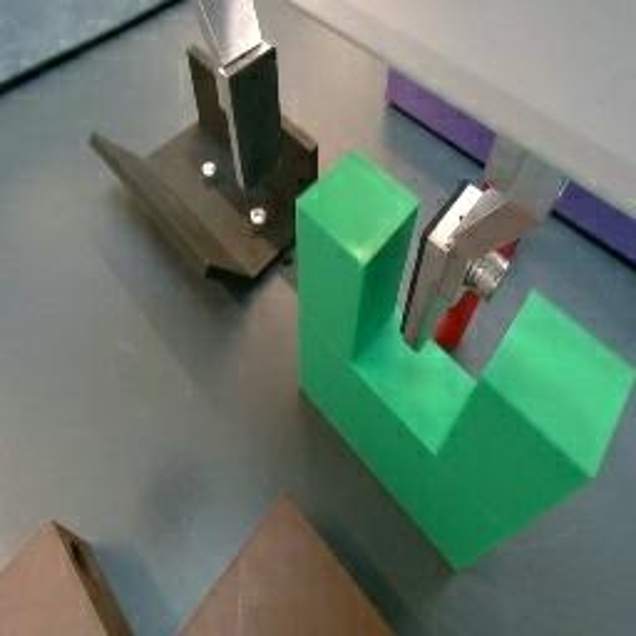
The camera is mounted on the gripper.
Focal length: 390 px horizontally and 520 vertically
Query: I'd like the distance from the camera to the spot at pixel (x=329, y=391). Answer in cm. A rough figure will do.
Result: around 18 cm
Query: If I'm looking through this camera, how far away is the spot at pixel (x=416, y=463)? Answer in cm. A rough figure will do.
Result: around 15 cm
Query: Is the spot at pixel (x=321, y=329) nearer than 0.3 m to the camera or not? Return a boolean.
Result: true
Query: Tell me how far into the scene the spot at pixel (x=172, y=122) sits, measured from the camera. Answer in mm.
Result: around 309 mm
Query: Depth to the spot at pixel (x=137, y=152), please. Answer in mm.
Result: around 293 mm
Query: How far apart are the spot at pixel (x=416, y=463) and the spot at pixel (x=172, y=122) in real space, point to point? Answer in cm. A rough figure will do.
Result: around 27 cm
